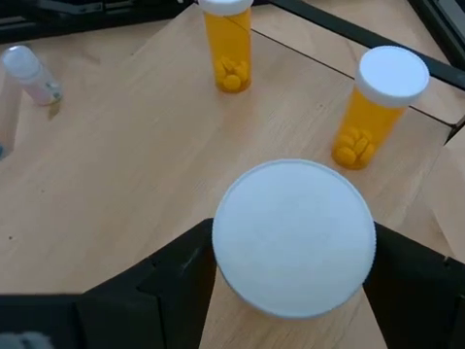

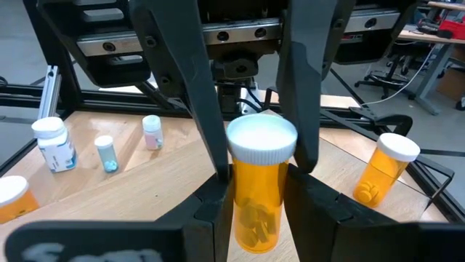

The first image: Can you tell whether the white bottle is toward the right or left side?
Left
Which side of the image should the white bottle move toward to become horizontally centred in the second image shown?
Right
